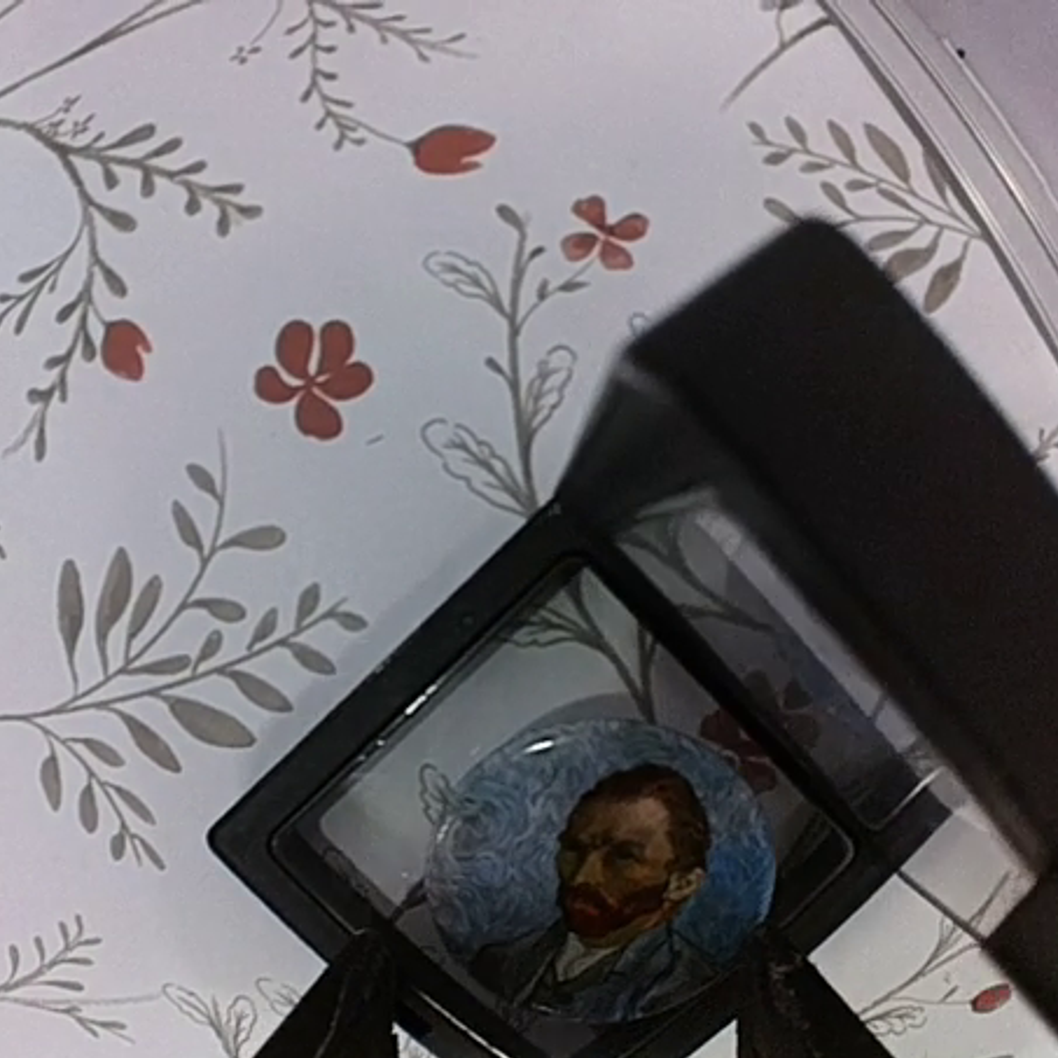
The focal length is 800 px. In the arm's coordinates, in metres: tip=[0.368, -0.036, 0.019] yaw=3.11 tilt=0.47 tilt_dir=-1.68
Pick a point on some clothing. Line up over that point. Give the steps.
Clothing: at (657, 970)
Spot straight below the gripper: (565, 963)
Error right in the picture: about 0.012 m
Error up in the picture: about 0.000 m
Picture right, in the arm's axes = (cos(yaw), sin(yaw)) = (cos(3.11), sin(3.11)) = (-1.000, 0.032)
Picture up, in the arm's axes = (-sin(yaw), cos(yaw)) = (-0.032, -1.000)
Move = error right * picture right + error up * picture up = 0.012 * (-1.000, 0.032) + 0.000 * (-0.032, -1.000) = (-0.012, 0.000) m
New position = tip + move = (0.368, -0.036) + (-0.012, 0.000) = (0.356, -0.036) m
Length of the move = sqrt((-0.012)^2 + 0.000^2) = 0.012 m
Lined up already (within 0.02 m)? 0.012 < 0.02, so yes
